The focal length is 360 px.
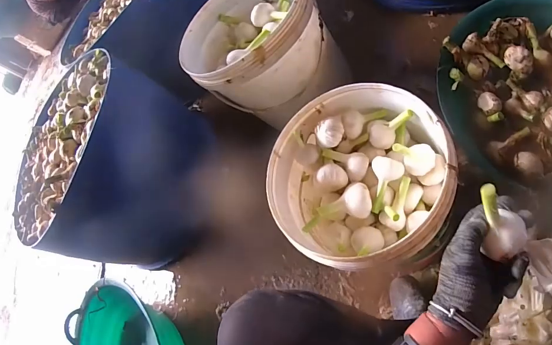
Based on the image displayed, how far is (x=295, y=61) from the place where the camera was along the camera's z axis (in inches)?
28.31

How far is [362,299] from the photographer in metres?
0.741

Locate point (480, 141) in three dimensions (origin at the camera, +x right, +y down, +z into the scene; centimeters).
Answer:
(38.4, -7.5, 61.9)

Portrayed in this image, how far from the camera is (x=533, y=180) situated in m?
0.543

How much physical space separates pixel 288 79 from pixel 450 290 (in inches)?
22.24

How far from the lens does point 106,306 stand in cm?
109.1

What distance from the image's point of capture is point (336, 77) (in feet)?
2.773

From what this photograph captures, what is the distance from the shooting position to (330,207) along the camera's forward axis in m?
0.615

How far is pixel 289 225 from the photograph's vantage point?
56.3 cm

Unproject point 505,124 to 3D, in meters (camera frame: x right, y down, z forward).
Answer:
(0.446, -0.116, 0.618)

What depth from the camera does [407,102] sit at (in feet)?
1.762

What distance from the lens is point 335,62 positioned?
0.838 meters

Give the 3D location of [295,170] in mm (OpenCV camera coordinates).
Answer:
(35, -3, 658)

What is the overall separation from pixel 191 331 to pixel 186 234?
0.950 ft

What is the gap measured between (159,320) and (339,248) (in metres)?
0.628
